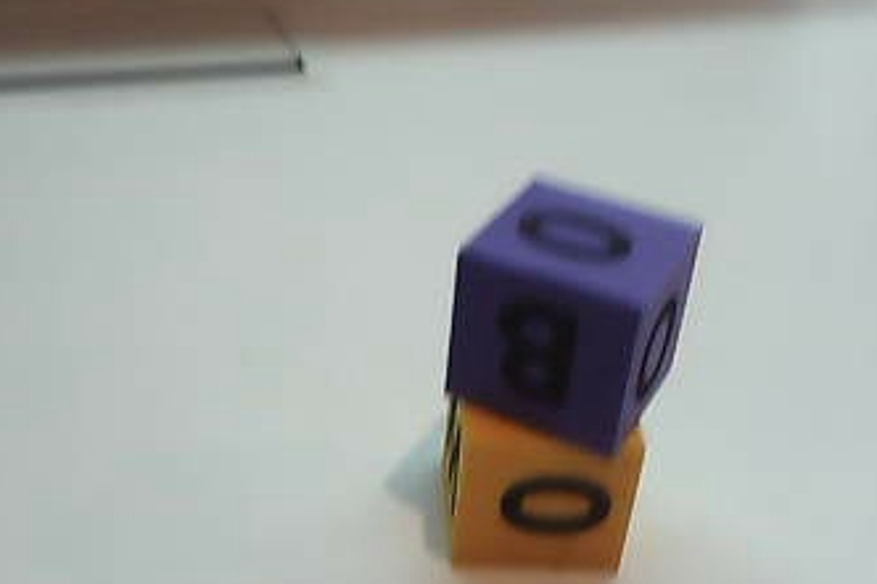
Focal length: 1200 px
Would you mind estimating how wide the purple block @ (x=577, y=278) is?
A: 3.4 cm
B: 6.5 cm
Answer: B
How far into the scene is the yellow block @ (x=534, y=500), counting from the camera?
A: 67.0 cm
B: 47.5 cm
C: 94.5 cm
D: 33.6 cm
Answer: D
